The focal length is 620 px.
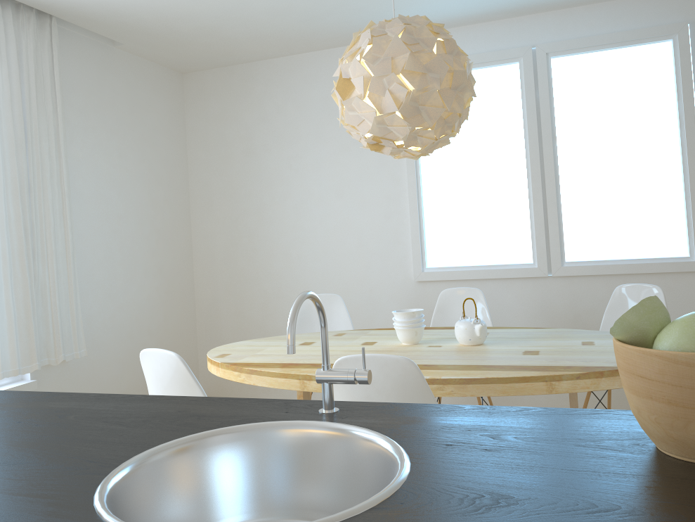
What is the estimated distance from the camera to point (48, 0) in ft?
11.3

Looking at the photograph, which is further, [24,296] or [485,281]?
[485,281]

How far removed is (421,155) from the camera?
110 inches

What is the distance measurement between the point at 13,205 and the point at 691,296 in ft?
13.5

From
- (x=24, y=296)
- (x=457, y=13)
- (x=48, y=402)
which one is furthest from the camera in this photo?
(x=457, y=13)

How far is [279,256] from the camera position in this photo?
4931mm

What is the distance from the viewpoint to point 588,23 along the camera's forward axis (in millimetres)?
4076

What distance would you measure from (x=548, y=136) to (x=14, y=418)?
3.75 metres

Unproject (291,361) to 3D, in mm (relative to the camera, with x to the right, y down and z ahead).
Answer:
(-243, 434, 2723)

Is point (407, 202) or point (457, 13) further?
point (407, 202)

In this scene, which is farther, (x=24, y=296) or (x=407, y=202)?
(x=407, y=202)

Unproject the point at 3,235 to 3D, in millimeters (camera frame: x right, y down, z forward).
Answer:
(-1847, -139, 3338)

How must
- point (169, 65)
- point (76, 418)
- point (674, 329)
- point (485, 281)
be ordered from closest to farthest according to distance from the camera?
point (674, 329) < point (76, 418) < point (485, 281) < point (169, 65)

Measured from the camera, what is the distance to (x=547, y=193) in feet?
13.7

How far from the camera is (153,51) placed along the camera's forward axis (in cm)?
450

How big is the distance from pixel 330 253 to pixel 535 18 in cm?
223

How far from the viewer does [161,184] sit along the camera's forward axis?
4.82 meters

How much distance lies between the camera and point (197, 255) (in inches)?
204

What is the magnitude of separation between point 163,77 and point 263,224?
1.42 m

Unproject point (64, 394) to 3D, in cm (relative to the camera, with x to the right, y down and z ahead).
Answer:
(-61, 29, 136)

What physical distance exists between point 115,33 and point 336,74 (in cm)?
210

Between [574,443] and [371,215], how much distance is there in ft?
12.6

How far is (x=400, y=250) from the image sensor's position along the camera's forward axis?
460cm
